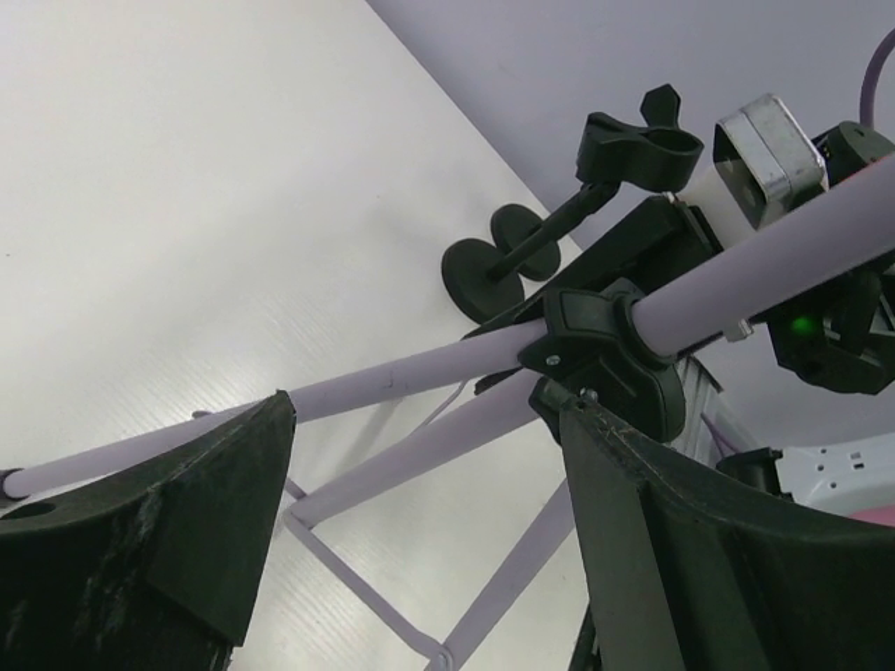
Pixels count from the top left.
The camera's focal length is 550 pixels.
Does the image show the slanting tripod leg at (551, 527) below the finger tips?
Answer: Yes.
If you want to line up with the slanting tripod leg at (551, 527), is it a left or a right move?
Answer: I'd say right.
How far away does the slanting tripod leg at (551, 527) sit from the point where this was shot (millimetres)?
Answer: Roughly 207 millimeters.
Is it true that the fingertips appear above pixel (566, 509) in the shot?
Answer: Yes.
